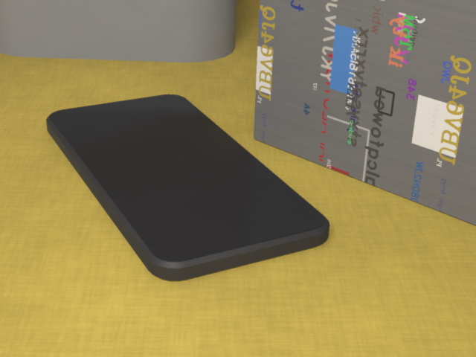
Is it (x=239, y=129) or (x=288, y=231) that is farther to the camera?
(x=239, y=129)

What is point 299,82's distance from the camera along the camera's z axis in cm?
36.6

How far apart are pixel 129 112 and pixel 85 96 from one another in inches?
1.98

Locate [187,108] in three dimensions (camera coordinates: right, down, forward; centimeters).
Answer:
(-2.5, -3.5, 40.8)

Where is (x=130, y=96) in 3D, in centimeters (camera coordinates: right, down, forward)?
(-5.8, -4.4, 44.3)

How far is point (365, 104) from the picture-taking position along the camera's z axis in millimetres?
346

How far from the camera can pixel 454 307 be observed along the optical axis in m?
0.280

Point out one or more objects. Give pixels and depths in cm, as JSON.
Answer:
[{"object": "phone", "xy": [183, 187], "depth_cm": 33.3}]

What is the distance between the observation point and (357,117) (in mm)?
351

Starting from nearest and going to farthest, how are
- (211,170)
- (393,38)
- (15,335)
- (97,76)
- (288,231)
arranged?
1. (15,335)
2. (288,231)
3. (393,38)
4. (211,170)
5. (97,76)

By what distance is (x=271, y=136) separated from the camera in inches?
15.30

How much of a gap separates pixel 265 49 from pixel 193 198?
8.7 cm

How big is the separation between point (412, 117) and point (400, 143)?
0.013 m

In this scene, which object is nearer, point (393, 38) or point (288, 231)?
point (288, 231)

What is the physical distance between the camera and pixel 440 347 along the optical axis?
0.260 metres

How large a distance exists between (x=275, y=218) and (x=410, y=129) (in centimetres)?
6.9

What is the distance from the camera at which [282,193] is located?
332 millimetres

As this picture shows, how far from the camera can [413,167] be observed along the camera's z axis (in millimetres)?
340
